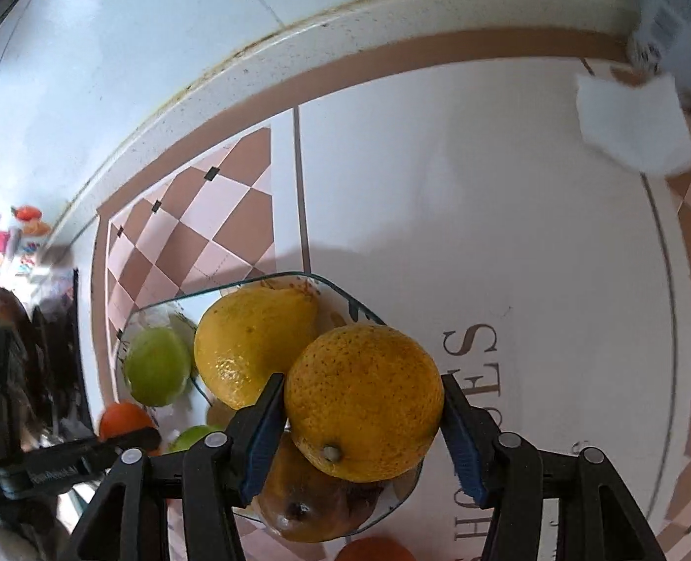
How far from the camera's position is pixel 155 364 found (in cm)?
16.8

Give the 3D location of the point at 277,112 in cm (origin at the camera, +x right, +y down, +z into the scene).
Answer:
(-5.4, -13.3, 21.0)

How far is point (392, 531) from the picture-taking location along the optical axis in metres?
0.147

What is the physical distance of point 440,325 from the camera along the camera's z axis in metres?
0.153

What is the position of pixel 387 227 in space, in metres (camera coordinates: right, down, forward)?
(0.023, -0.030, 0.169)

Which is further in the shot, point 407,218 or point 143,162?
point 143,162

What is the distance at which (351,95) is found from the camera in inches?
7.40

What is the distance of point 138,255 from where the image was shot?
261 millimetres

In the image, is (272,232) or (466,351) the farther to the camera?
(272,232)

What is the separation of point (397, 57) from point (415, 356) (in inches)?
8.23

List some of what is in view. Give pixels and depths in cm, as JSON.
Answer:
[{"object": "yellow citrus", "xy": [363, 401], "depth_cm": 7.8}]

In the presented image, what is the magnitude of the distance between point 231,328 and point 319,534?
9.7cm

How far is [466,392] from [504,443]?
3.36 inches

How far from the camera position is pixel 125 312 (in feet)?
0.868

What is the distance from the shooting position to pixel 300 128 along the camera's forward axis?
20.0cm

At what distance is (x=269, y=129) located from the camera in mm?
211

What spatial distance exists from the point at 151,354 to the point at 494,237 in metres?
0.220
